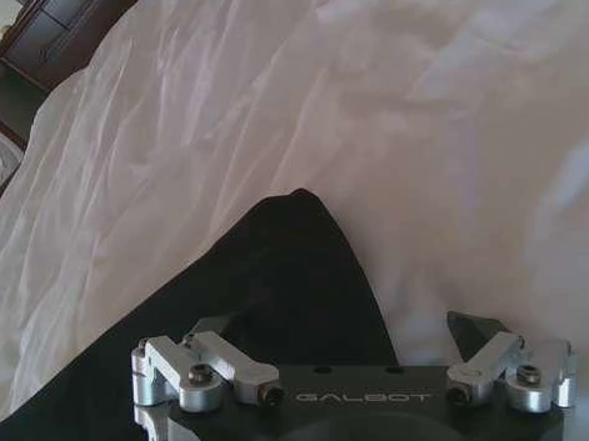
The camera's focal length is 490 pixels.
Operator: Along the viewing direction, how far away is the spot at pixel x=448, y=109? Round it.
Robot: 27 cm
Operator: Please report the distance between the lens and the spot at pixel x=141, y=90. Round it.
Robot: 78 cm
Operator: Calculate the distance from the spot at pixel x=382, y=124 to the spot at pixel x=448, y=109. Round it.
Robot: 5 cm
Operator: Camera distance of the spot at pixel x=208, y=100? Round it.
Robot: 54 cm
